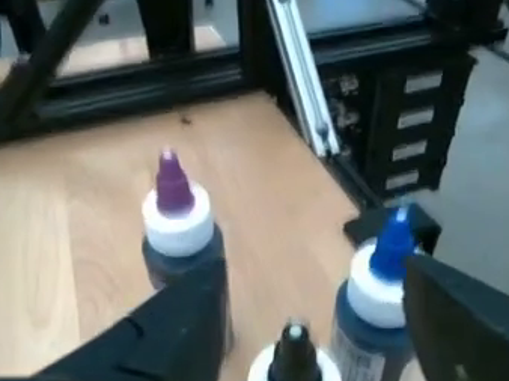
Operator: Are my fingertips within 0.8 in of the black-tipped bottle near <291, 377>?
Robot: no
